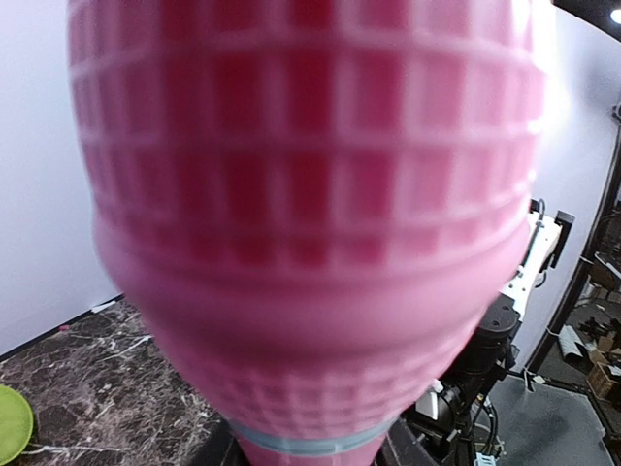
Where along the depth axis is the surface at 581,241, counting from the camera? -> ~61.6 centimeters
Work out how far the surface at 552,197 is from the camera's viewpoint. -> ~64.0 centimeters
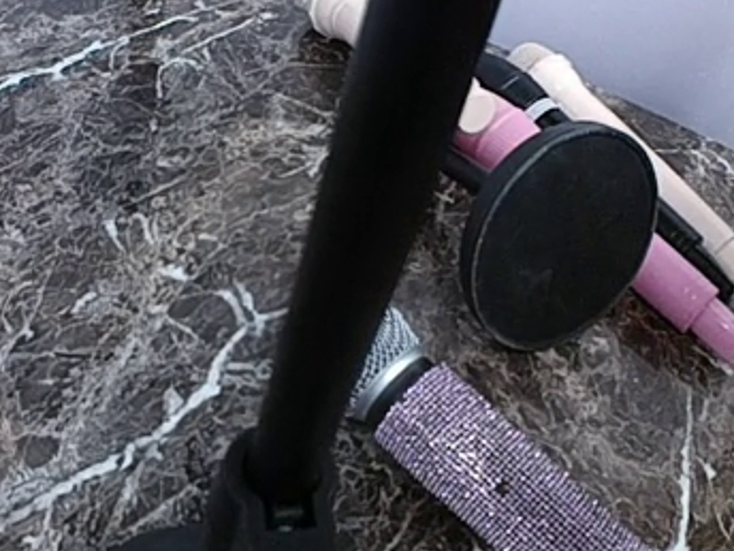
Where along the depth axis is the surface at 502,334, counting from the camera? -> ~33.5 centimeters
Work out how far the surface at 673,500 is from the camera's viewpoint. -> ~30.7 centimeters
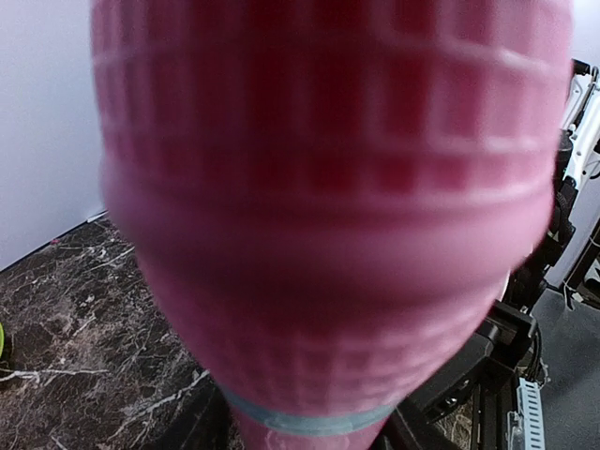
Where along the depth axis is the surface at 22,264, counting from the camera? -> ~39.7 centimeters
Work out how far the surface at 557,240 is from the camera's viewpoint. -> ~19.2 centimeters
